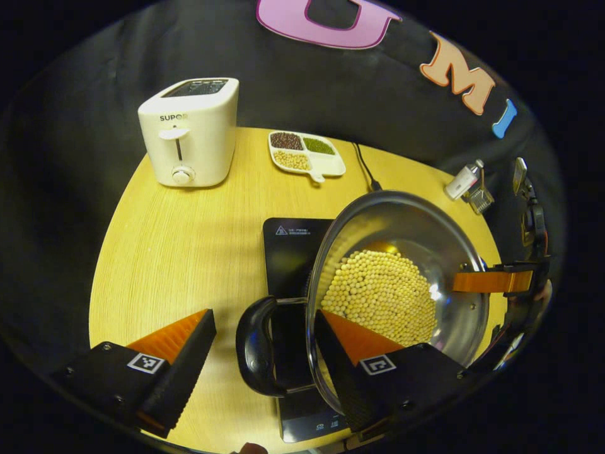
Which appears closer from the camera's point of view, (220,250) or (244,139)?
(220,250)

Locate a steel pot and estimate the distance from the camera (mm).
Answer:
(430, 233), 224 mm

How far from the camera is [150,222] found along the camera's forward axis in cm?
20.7

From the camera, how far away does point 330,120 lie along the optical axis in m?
0.457

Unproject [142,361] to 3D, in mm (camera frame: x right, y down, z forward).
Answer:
(-65, 68, 47)

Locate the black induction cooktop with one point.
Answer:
(290, 251)

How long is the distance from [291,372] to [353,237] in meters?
0.167

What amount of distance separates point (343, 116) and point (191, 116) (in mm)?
413

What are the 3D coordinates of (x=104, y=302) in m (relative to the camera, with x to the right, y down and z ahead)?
(-0.216, 0.099, 0.126)

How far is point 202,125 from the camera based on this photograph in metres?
0.175

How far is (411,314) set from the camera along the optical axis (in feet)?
0.621

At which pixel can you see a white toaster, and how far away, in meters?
[190, 132], 0.174 meters

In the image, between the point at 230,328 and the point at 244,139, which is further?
the point at 244,139

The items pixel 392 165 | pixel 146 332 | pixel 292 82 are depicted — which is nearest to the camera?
pixel 146 332

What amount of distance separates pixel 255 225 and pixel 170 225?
0.112m

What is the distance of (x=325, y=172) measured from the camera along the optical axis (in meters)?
0.351

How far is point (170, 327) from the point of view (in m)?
0.094

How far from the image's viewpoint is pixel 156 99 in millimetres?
138

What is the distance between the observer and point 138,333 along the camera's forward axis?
12.9 cm

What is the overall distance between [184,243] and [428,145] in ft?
2.392

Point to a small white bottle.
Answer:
(462,179)
